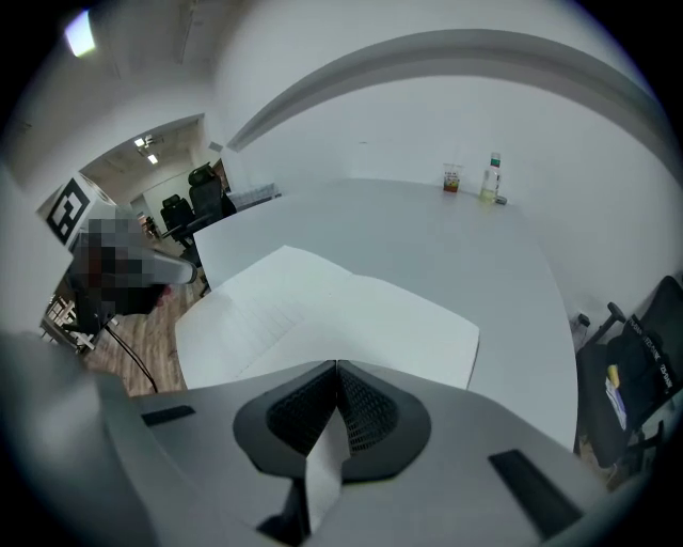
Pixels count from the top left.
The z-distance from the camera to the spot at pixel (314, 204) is 513 mm.
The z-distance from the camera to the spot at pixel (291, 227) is 369 mm.
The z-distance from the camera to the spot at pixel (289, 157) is 1263 mm.
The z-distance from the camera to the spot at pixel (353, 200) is 507 mm.
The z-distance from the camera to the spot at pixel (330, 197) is 588 mm.
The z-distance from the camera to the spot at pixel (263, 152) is 1464 mm.
